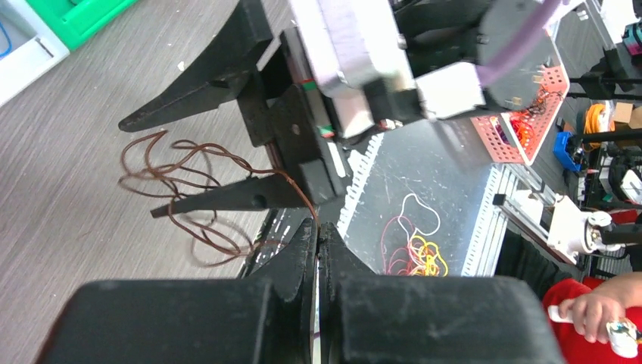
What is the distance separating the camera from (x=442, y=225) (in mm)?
678

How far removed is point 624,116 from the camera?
3.034 m

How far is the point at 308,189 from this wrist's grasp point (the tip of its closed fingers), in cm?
1.8

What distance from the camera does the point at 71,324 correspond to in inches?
1.25

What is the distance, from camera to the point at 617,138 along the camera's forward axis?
286.4 cm

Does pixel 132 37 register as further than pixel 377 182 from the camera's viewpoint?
No

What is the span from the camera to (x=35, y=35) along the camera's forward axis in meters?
0.298

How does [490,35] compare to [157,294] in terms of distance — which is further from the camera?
[490,35]

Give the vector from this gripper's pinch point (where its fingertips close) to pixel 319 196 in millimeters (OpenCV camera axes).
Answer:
(2, -12, 11)

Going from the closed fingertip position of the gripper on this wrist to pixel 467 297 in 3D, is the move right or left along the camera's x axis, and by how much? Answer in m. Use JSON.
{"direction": "right", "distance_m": 0.017}

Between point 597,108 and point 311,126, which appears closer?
point 311,126

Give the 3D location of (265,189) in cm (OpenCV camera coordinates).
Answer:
(-3.0, 0.3, 18.0)

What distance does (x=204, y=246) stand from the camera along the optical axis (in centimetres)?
42.4

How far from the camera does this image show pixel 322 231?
0.406 ft

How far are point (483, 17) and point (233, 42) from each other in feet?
0.391

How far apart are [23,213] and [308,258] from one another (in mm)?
377

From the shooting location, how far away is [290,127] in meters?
0.176

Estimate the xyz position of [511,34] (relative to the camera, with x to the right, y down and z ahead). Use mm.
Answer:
(91, -71, 155)

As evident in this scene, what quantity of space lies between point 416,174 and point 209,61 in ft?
1.717

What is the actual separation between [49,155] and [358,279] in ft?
1.375

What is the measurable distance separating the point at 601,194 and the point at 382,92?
4.035 m

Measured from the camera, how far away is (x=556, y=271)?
40.47 inches

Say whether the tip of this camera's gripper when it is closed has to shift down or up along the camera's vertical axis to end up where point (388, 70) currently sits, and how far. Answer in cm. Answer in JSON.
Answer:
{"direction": "up", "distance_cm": 5.5}

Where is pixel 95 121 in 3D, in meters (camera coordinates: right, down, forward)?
(-0.249, -0.069, 0.359)

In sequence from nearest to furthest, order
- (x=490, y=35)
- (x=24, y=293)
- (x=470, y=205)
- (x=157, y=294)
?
(x=157, y=294) → (x=490, y=35) → (x=24, y=293) → (x=470, y=205)

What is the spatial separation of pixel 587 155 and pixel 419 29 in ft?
12.842

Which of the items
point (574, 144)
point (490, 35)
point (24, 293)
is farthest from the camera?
point (574, 144)
